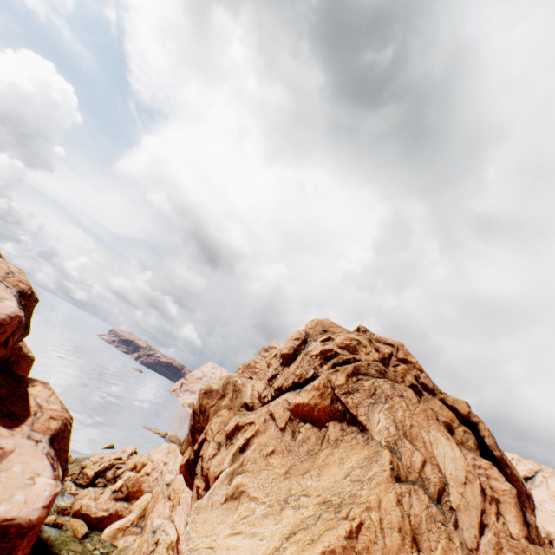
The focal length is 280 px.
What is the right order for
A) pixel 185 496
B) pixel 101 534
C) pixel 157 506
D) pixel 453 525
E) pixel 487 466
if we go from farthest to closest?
pixel 101 534 > pixel 157 506 > pixel 185 496 > pixel 487 466 > pixel 453 525

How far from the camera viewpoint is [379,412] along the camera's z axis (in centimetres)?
2378

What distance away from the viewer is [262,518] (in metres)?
17.1

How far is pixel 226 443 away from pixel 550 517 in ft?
364

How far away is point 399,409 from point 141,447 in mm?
74849

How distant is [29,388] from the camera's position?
27.4 metres

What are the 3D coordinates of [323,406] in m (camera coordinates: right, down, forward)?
(4.01, 11.13, 23.98)

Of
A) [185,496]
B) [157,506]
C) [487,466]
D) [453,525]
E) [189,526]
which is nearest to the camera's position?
[189,526]

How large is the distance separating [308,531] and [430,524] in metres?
8.33

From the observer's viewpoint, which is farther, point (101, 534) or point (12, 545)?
point (101, 534)

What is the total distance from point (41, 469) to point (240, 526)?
16443 mm

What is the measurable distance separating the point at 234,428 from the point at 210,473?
3.61 m

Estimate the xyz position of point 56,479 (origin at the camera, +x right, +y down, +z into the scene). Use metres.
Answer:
(-17.12, 15.71, 21.53)

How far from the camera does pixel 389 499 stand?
18.0m

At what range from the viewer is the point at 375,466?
1958 centimetres

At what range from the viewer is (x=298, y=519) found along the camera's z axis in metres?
17.1

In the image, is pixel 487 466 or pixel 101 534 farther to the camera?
pixel 101 534

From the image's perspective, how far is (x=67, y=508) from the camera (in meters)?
36.8

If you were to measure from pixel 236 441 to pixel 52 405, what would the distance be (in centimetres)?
1912

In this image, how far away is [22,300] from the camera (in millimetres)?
30250

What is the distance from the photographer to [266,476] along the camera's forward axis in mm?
19844

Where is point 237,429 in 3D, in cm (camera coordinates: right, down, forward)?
(-340, 1282, 2338)

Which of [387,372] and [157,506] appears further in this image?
[157,506]
